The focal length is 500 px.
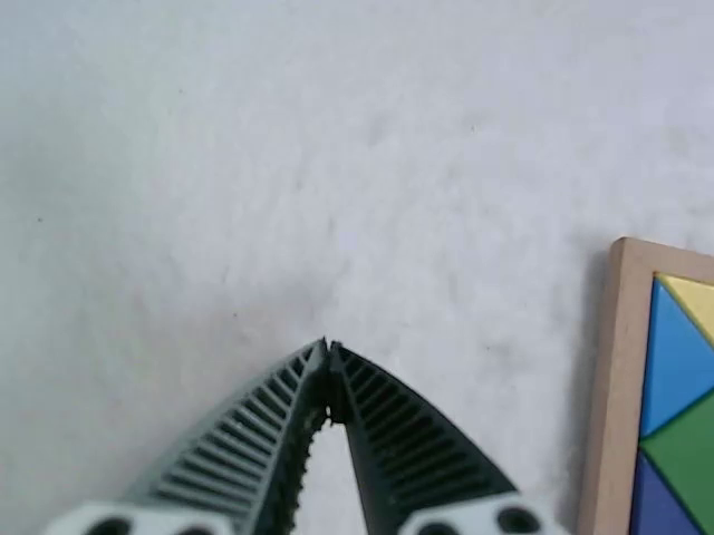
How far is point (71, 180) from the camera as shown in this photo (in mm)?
168

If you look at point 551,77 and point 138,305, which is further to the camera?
point 551,77

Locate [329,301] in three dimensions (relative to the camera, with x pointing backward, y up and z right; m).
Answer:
(-0.158, -0.010, -0.009)

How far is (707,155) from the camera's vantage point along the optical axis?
17.4 cm

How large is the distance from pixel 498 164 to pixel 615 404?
3.27 inches

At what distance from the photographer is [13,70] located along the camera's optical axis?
17.9 centimetres

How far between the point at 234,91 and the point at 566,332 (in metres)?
0.137

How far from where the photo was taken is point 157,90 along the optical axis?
0.582 feet

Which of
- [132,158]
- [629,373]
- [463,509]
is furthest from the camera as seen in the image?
[132,158]

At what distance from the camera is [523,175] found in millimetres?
171

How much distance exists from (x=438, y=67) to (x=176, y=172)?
99mm

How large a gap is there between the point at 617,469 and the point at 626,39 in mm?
151

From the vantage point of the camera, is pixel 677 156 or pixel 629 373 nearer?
pixel 629 373

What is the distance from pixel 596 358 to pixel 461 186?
0.225 ft

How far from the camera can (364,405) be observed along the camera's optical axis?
4.04 inches

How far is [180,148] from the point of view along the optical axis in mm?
171

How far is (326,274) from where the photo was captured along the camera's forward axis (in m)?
0.160

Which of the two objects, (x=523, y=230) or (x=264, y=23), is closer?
(x=523, y=230)

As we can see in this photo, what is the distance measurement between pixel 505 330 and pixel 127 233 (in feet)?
0.406

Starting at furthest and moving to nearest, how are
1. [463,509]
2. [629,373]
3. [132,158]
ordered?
1. [132,158]
2. [629,373]
3. [463,509]

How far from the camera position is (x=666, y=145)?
17.5 centimetres

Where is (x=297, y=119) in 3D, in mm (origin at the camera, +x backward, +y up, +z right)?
(-175, 52, -21)

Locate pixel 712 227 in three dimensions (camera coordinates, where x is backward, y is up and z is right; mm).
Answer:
(-167, 13, 118)
